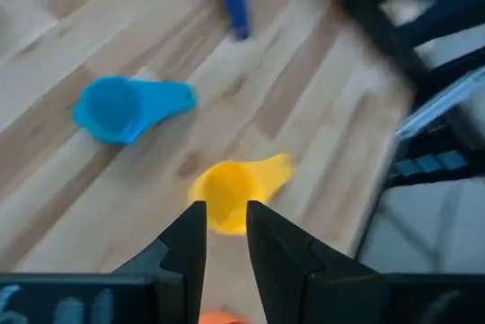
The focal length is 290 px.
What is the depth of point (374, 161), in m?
0.452
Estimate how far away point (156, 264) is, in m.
0.061
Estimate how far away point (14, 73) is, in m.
0.266
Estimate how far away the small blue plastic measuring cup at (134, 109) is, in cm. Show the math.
Real span ≈ 6.2 cm
Edge pixels: (131, 142), (137, 80)
Span in pixels = √((137 − 131)² + (142 − 80)²) = 62 px
Depth = focal length × real span ÷ span in pixels = 290 × 6.2 ÷ 62 = 29.0 cm
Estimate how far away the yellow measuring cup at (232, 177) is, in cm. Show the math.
Real span ≈ 5.9 cm
Edge pixels: (216, 164), (261, 202)
Span in pixels = √((261 − 216)² + (202 − 164)²) = 59 px
Depth = focal length × real span ÷ span in pixels = 290 × 5.9 ÷ 59 = 29.0 cm
